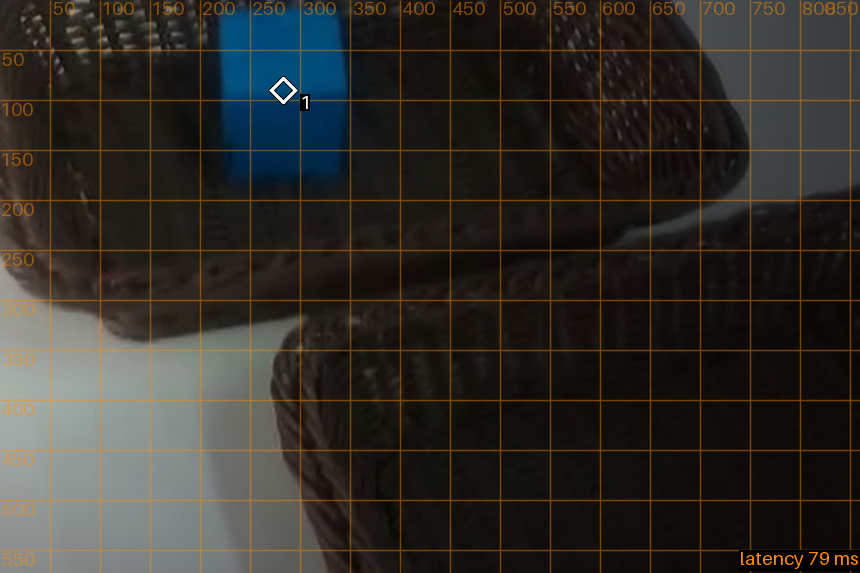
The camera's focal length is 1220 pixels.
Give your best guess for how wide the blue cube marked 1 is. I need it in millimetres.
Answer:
The width across the blue cube marked 1 works out to 49 mm.
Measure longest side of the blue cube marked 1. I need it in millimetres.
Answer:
Tip to tip, the blue cube marked 1 measures about 69 mm.
